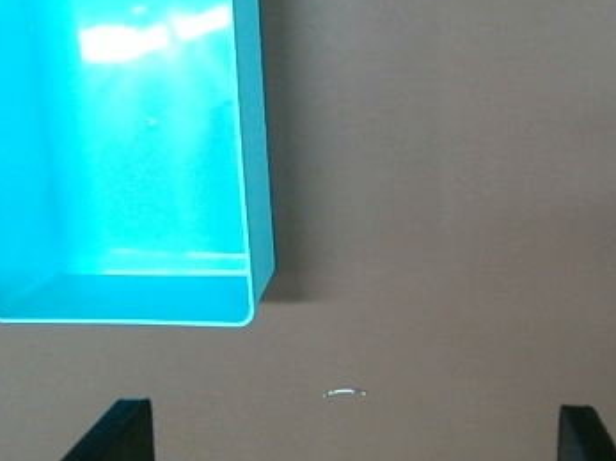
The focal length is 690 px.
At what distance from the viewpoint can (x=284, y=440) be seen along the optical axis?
2.383 feet

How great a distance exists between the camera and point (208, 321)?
1.971 ft

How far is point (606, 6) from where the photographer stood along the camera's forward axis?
1.807ft

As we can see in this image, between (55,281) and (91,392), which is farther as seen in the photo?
(91,392)

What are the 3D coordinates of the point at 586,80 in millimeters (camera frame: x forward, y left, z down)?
(570, -244, -131)

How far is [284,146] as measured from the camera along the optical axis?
2.116 ft

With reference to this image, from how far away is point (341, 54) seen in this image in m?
0.612

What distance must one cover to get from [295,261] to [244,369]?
0.420 ft

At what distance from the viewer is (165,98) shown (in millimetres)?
659

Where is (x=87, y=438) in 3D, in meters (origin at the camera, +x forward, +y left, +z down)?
(0.140, 0.041, 0.040)

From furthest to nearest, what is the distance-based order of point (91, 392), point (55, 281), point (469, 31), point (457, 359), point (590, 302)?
point (91, 392), point (55, 281), point (457, 359), point (590, 302), point (469, 31)

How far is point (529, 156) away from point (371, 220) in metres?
0.157

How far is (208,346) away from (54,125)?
26.3cm

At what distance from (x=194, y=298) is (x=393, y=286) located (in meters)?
0.183

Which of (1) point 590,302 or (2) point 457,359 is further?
(2) point 457,359

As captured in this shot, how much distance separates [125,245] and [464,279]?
1.094ft

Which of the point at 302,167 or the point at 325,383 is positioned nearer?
the point at 302,167

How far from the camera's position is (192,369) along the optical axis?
0.727m

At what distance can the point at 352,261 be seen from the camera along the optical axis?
0.660m

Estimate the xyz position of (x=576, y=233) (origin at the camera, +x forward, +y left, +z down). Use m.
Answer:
(0.607, -0.245, 0.003)

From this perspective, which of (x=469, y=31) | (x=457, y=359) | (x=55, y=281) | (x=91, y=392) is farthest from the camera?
(x=91, y=392)

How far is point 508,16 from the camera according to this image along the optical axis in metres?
0.571

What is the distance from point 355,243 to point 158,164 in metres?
0.203
